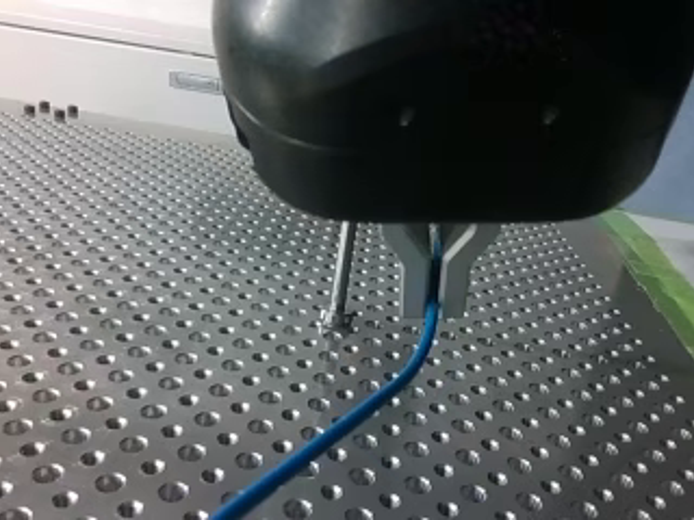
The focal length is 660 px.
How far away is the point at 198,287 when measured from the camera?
35.5cm

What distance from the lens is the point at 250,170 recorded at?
1.946 ft

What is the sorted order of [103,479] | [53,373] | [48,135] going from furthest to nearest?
[48,135]
[53,373]
[103,479]

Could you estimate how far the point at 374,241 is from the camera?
1.518 ft

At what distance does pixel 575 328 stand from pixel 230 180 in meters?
0.307

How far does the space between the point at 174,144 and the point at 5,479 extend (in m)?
0.468

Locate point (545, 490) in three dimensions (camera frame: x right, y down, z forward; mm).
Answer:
(72, 84, 235)

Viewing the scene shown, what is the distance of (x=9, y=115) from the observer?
0.647 metres

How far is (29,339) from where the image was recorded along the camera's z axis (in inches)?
11.21

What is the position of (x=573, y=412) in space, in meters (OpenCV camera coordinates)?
(0.101, 0.068, 0.287)

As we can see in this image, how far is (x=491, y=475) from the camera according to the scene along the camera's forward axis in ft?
0.796

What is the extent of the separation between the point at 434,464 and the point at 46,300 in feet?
0.653

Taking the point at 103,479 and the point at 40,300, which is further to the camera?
the point at 40,300

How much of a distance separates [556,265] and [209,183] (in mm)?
278

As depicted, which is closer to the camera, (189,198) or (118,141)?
(189,198)

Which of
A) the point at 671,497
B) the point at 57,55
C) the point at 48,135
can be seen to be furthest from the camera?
the point at 57,55

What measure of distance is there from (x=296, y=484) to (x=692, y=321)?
30.3 centimetres

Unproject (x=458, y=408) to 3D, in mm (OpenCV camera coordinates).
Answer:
(48, 64, 278)

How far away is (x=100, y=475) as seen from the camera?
0.216 meters

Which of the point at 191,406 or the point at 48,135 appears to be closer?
the point at 191,406

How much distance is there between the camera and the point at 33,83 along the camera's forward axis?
115.5 cm

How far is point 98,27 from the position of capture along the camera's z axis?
1142mm

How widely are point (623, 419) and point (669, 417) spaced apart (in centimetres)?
2.6
